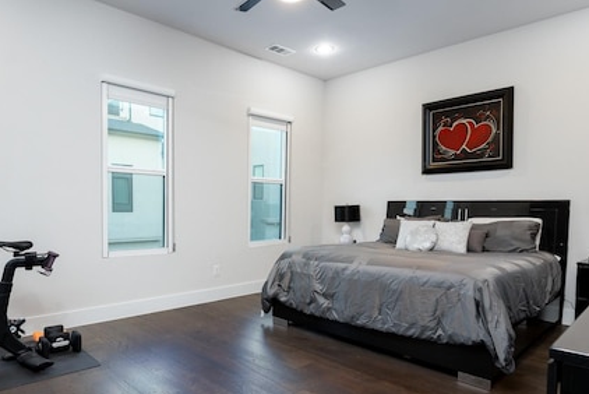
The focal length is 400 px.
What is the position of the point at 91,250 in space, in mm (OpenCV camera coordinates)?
(-1964, 517, 3667)

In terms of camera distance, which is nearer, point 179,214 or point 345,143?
point 179,214

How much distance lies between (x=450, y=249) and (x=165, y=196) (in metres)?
2.98

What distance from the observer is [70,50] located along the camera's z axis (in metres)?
3.61

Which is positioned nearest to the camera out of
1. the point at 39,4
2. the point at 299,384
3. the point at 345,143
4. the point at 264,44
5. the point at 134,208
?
the point at 299,384

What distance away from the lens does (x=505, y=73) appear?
472 cm

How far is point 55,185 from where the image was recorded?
11.3 ft

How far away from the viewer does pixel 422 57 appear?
5.35 m

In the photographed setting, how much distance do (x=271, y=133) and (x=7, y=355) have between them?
4004 mm

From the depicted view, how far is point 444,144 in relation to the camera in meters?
5.06

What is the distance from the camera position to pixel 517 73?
15.2ft

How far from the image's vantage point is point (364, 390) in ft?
8.21

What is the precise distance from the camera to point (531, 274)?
10.9ft

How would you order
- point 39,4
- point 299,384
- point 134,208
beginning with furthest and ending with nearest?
point 134,208
point 39,4
point 299,384

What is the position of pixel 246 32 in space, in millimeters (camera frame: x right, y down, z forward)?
(-556, -1789, 4576)

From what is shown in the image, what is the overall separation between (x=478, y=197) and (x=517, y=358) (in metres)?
2.11

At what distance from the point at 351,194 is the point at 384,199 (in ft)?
1.74

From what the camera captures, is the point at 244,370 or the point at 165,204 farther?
the point at 165,204

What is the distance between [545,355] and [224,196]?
3.48 m

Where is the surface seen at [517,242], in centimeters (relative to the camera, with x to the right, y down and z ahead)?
(208, 45, 405)

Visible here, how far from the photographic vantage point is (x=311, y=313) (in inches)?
136

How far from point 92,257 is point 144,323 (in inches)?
31.8

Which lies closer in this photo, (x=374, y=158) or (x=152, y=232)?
(x=152, y=232)
